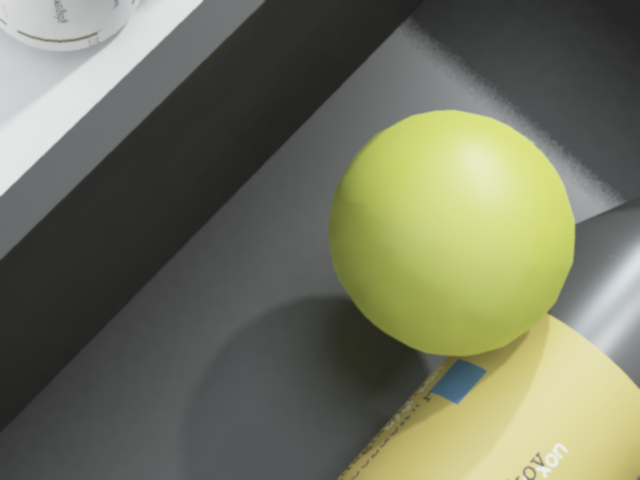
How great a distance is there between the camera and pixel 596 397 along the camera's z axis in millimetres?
506

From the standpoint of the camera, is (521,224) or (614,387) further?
(614,387)

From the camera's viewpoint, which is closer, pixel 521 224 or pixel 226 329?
pixel 521 224

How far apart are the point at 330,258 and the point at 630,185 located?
0.12m

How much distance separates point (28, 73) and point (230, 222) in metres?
0.10

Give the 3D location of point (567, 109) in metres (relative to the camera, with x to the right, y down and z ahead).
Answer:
(0.098, -0.051, 0.615)

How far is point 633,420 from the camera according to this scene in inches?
20.12

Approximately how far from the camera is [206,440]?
56.7cm

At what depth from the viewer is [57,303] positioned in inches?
19.36

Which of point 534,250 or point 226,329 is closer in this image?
point 534,250

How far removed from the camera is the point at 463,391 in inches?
20.18

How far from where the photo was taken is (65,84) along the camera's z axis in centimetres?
60.3

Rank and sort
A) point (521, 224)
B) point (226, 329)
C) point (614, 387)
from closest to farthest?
point (521, 224) < point (614, 387) < point (226, 329)

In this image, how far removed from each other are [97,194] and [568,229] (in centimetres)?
15.0

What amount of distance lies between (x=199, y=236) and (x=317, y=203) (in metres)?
0.05

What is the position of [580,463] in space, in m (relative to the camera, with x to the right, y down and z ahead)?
(0.084, 0.072, 0.503)

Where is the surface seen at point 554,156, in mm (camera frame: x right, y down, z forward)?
(92, -33, 609)

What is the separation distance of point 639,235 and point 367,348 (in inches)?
4.44

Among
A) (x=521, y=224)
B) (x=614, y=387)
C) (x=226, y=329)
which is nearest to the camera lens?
(x=521, y=224)

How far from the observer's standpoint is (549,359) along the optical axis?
510mm

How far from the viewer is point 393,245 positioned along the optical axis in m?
0.47

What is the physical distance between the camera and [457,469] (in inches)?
19.55

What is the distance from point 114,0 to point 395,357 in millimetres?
169
